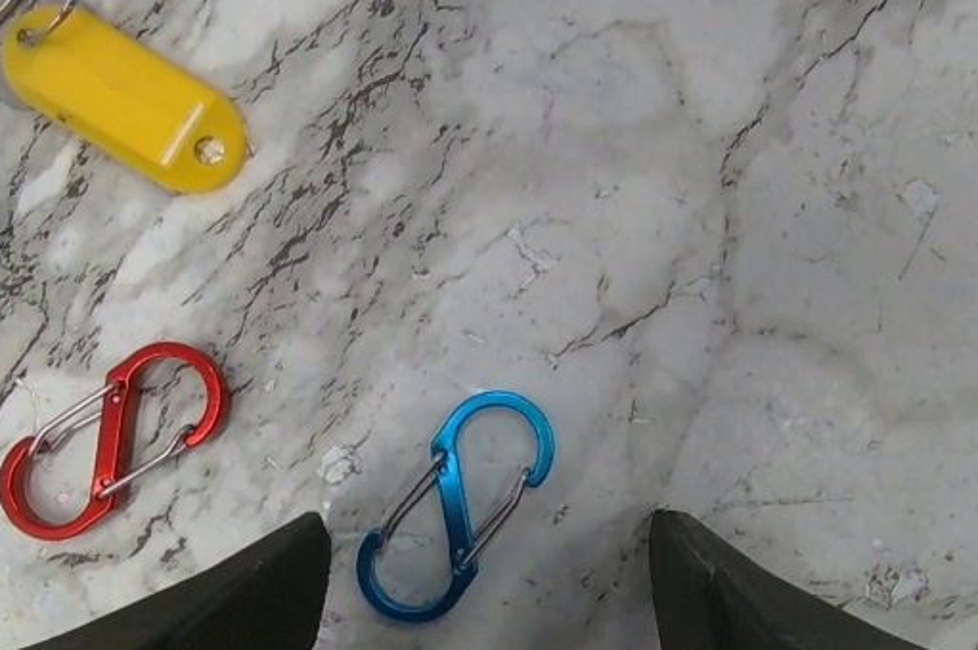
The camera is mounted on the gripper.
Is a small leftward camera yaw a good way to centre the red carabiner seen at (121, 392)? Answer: yes
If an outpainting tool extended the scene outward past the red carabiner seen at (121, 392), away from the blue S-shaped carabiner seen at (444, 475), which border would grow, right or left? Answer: left
